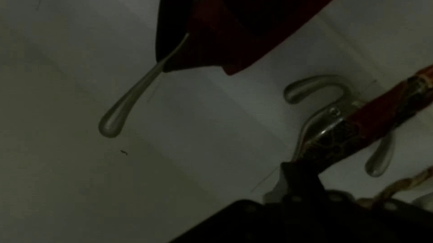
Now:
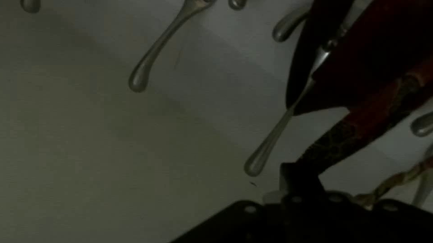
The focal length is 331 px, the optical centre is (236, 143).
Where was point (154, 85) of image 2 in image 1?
[14, 28]
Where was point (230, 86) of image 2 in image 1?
[104, 37]
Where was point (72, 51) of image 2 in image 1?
out of view
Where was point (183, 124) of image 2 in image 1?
[45, 77]
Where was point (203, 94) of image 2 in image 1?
[73, 44]
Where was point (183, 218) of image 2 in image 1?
[22, 184]
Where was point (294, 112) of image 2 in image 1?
[164, 67]
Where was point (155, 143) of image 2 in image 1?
[2, 94]
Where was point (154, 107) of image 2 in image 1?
[9, 53]
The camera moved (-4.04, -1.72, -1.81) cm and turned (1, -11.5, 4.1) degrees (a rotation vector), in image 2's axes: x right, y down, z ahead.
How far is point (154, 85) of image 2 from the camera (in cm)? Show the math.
In image 1: (14, 28)
Lens distortion: small
With the camera's turn undone = (14, 28) rotated by (-1, 11.5, -4.1) degrees = (94, 58)
Shift in x = 94 - 154 = -60 px
Pixels from centre = 94 - 236 = -142 px
Depth = (focal length * move right - pixels from centre * move ahead) / shift = (331 * (-4.04) - (-142) * (-1.81)) / (-60) = (-1337.24 - 257.02) / (-60) = -1594.26 / (-60) = 26.6 cm
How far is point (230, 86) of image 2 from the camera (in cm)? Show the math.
In image 1: (104, 37)
Lens distortion: small
With the camera's turn undone = (104, 37) rotated by (-1, 11.5, -4.1) degrees = (170, 56)
Shift in x = 170 - 230 = -60 px
Pixels from centre = 170 - 236 = -66 px
Depth = (focal length * move right - pixels from centre * move ahead) / shift = (331 * (-4.04) - (-66) * (-1.81)) / (-60) = (-1337.24 - 119.46) / (-60) = -1456.7 / (-60) = 24.3 cm
